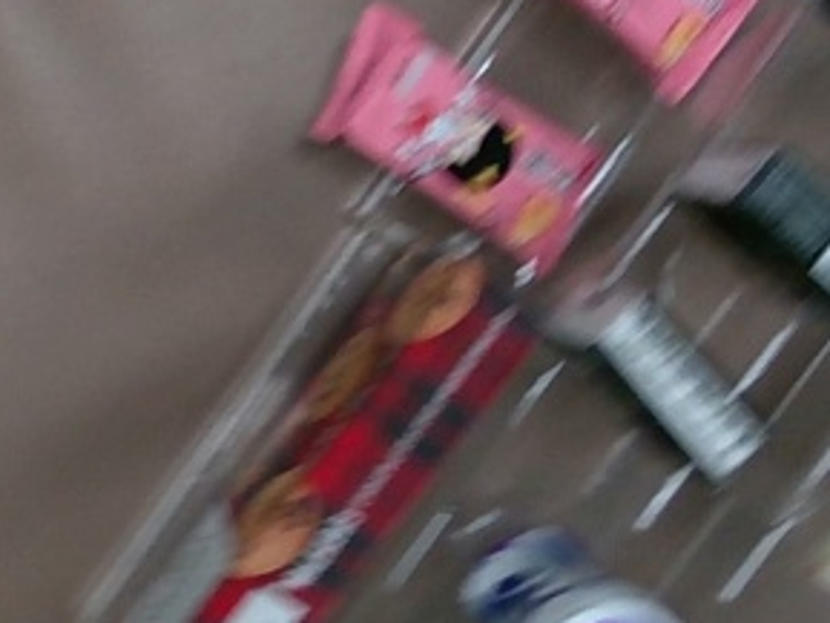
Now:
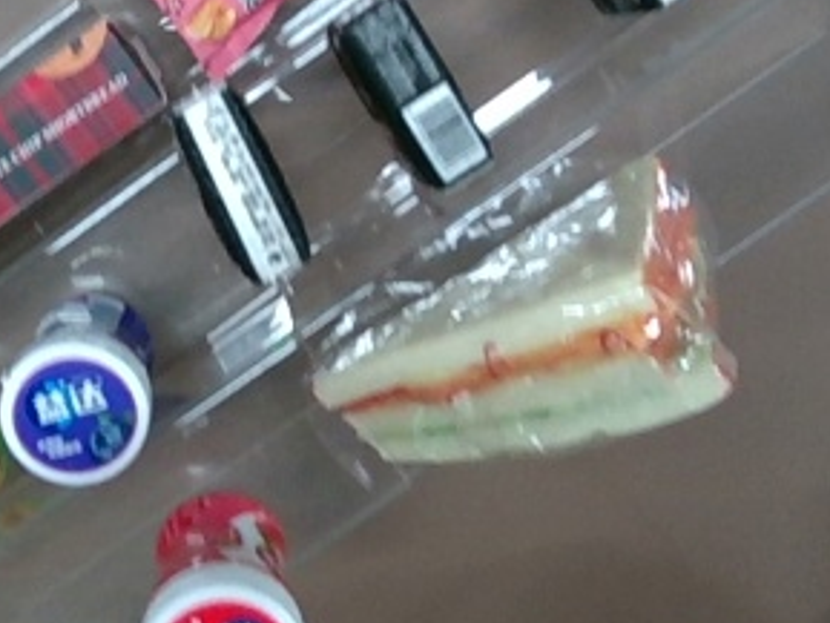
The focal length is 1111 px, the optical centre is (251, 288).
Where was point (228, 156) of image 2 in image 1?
[661, 363]
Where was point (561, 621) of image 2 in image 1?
out of view
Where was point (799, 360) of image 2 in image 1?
out of view
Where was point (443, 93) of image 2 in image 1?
out of view
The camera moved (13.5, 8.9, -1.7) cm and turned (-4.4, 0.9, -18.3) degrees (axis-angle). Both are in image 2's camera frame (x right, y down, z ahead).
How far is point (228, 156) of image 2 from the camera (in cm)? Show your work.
In image 1: (661, 363)
Lens distortion: small
Without the rotation = (661, 363) rotated by (4.4, -0.9, 18.3) degrees = (609, 399)
Disparity in x = 609 - 228 = 381 px
Pixels from centre = 609 - 251 = 358 px
Depth = (focal length * move right - pixels from centre * move ahead) / disparity = (1111 * 13.5 - 358 * (-1.7)) / 381 = (14998.5 - (-608.6)) / 381 = 15607.1 / 381 = 41.0 cm
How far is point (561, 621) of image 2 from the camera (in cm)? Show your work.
In image 1: out of view, so can't triangulate
Estimated depth: about 61.6 cm
